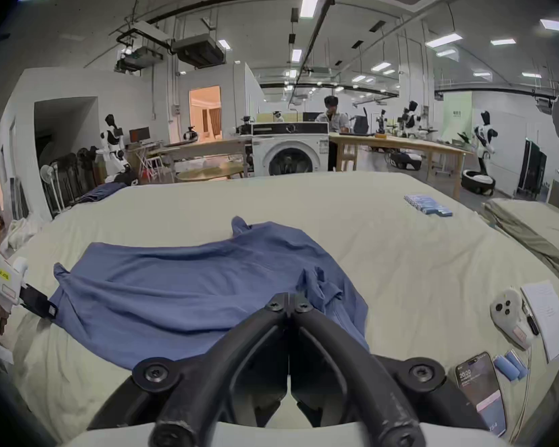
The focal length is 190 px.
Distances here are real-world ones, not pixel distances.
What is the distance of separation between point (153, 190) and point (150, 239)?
54.2cm

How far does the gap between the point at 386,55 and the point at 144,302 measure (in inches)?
351.73

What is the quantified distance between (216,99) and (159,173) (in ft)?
11.524

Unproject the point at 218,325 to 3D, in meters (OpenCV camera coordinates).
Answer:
(-0.090, 0.150, 0.248)

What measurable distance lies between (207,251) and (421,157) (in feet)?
16.772

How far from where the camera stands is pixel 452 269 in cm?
29.5

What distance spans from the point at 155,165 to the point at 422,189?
5.024m

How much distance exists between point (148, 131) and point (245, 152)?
5.047 meters

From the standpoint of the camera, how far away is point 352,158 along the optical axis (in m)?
2.401

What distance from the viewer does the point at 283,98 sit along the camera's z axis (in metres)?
7.178

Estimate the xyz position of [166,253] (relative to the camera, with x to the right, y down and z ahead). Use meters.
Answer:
(-0.261, 0.071, 0.394)

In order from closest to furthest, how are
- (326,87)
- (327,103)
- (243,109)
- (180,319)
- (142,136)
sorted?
(180,319) < (327,103) < (142,136) < (243,109) < (326,87)

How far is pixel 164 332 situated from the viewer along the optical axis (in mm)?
239

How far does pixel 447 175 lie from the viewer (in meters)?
3.258

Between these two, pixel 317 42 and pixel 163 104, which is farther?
pixel 317 42

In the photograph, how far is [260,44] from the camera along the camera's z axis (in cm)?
574.9

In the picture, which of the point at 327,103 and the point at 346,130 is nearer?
the point at 346,130

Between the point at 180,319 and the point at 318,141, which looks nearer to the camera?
the point at 180,319

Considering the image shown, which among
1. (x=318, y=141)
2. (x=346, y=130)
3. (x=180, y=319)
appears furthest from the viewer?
(x=346, y=130)

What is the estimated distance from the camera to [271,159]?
1453 millimetres

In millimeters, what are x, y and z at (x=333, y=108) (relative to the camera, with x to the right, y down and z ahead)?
(765, -1634, 2338)

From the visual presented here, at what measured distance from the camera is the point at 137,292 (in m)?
0.295

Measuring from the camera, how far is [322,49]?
606.3 centimetres
